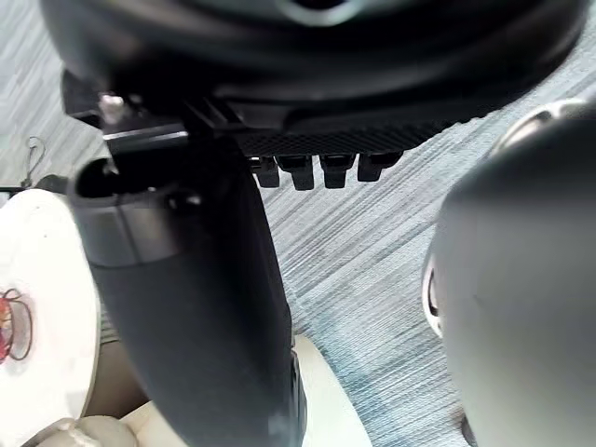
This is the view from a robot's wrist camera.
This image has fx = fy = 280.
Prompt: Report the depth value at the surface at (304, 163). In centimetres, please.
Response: roughly 11.6 cm

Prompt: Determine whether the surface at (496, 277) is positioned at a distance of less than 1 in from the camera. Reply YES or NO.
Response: NO

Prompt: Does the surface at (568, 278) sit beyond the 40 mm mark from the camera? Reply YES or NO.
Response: YES

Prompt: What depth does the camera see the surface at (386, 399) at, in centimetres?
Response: roughly 57.4 cm

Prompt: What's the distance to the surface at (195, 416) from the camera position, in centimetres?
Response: roughly 6.3 cm

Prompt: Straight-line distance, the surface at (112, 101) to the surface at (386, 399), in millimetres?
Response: roughly 678 mm

